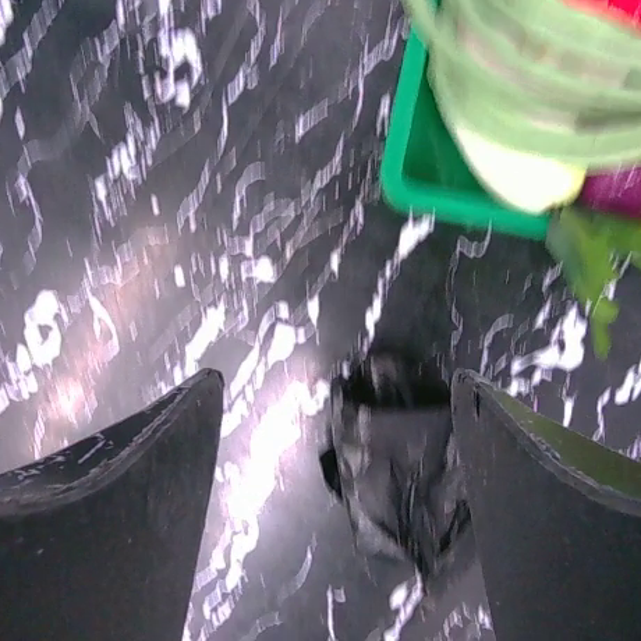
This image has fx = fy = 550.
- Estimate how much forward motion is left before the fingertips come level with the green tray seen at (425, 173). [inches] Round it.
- Approximately 8 inches.
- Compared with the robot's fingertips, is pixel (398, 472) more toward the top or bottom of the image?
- Bottom.
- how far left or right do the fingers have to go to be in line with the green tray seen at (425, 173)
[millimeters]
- 54 millimeters to the right.
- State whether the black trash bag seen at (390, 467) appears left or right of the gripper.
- Right.
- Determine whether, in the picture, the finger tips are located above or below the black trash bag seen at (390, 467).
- Above.
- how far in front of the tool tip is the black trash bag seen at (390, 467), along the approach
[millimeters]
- Approximately 60 millimeters.
